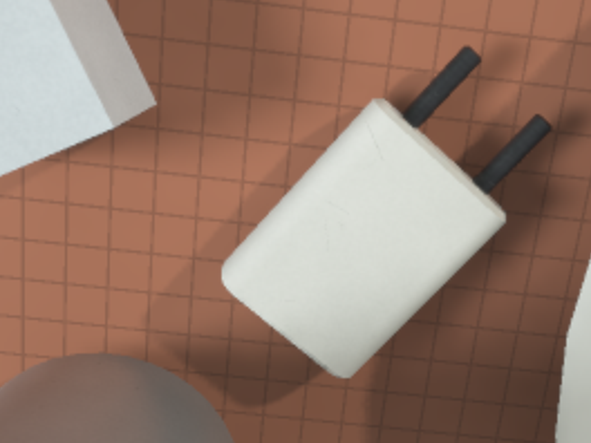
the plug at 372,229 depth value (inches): 5.5
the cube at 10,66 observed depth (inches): 4.7
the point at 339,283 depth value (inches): 5.6
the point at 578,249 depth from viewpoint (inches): 6.0
